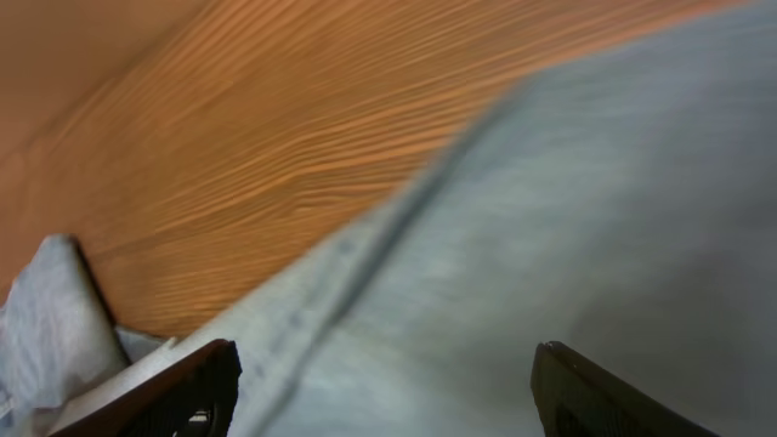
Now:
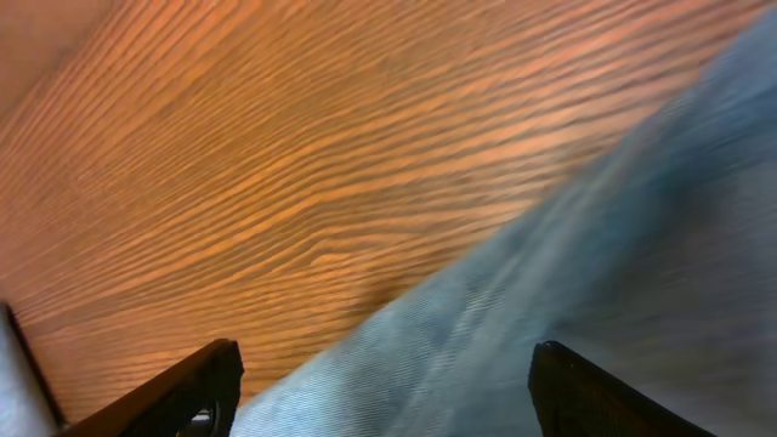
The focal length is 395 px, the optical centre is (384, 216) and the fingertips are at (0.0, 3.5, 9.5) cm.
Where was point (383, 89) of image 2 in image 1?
[348, 105]
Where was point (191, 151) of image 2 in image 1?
[222, 135]
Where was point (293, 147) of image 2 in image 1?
[289, 138]
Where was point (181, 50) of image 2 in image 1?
[221, 65]
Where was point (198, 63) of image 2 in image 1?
[233, 76]
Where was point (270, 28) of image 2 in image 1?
[282, 59]
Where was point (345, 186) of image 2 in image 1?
[316, 165]
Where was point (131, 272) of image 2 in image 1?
[172, 217]
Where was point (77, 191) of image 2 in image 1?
[137, 157]
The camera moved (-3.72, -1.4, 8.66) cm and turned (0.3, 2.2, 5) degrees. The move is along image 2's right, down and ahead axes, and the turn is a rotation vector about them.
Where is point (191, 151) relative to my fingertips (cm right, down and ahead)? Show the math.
In image 1: (222, 135)
Lens distortion: small
Without the rotation = (222, 135) rotated by (-0.3, -2.2, -5) degrees = (198, 151)
Parallax in x = 198 - 191 = 7 px, too small to triangulate
Depth by eye: about 19.4 cm
Right of the camera = (x - centre x) * depth / focal length = (191 - 384) * 19.4 / 395 = -9.5 cm
Down from the camera = (y - centre y) * depth / focal length = (151 - 216) * 19.4 / 395 = -3.2 cm
Offset = (right, down, depth) - fingertips = (-9.5, -3.2, 19.4) - (0.0, 3.5, 9.5) = (-9.5, -6.7, 9.9) cm
Between the fingers? no
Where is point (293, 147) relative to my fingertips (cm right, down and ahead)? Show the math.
In image 1: (289, 138)
Lens distortion: small
Without the rotation = (289, 138) rotated by (-0.3, -2.2, -5) degrees = (266, 149)
Parallax in x = 266 - 293 = -27 px
Pixels from centre = 266 - 384 = -118 px
Depth = (focal length * move right - pixels from centre * move ahead) / parallax = (395 * (-3.72) - (-118) * 8.66) / (-27) = (-1469.4 - (-1021.88)) / (-27) = -447.52 / (-27) = 16.6 cm
Right of the camera = (x - centre x) * depth / focal length = (293 - 384) * 16.6 / 395 = -3.8 cm
Down from the camera = (y - centre y) * depth / focal length = (147 - 216) * 16.6 / 395 = -2.9 cm
Offset = (right, down, depth) - fingertips = (-3.8, -2.9, 16.6) - (0.0, 3.5, 9.5) = (-3.8, -6.4, 7.1) cm
Between the fingers? no
